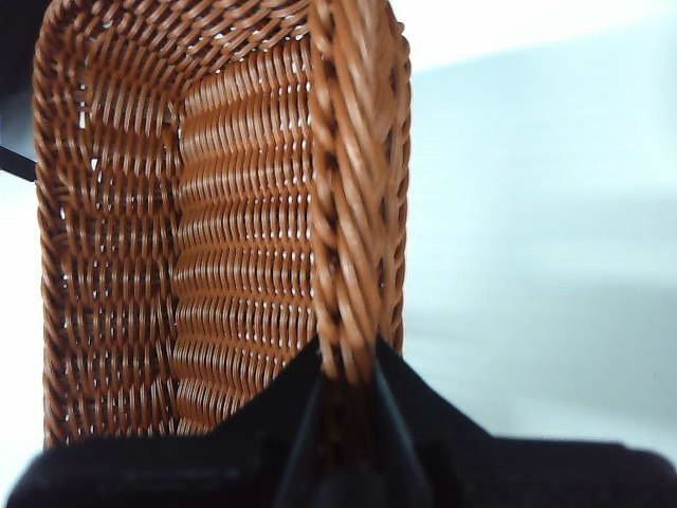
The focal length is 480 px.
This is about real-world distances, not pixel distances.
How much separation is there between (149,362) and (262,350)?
74mm

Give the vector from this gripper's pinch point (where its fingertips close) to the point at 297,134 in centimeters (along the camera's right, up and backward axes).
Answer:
(-2.0, 7.5, -6.4)

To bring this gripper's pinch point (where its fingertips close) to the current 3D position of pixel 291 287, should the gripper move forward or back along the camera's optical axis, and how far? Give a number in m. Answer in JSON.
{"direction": "forward", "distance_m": 0.063}

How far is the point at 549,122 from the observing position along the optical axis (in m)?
0.30

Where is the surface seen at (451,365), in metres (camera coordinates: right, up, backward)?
(0.062, -0.067, -0.285)

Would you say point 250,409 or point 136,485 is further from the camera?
point 250,409

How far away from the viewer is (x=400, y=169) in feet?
0.45

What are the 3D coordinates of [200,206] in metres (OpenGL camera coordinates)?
(-0.073, 0.023, -0.238)

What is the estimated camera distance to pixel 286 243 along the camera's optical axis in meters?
0.20

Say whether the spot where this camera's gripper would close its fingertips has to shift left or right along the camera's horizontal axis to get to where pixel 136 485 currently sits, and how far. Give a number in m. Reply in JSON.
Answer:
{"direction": "left", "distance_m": 0.023}

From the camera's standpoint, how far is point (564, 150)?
0.29 metres

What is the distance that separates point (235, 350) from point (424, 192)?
17.8 cm

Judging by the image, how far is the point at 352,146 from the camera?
0.351 ft

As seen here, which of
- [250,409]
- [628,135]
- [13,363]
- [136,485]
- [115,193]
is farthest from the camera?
[13,363]

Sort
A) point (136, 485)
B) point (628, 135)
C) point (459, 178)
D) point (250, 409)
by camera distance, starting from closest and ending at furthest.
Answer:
1. point (136, 485)
2. point (250, 409)
3. point (628, 135)
4. point (459, 178)

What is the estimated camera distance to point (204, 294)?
233 mm

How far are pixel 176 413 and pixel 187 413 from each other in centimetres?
1.1

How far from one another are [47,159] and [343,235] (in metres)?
0.18

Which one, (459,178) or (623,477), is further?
(459,178)

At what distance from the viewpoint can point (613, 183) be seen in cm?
27.2

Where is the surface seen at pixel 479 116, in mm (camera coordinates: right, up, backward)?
(91, 93, -329)

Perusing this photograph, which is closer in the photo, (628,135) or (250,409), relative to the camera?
(250,409)

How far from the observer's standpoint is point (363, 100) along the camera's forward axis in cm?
10.7

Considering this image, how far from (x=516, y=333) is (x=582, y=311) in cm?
3.6

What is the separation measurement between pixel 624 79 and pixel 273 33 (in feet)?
0.70

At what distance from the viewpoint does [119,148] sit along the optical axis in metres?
0.24

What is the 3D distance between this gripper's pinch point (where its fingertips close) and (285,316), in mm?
68
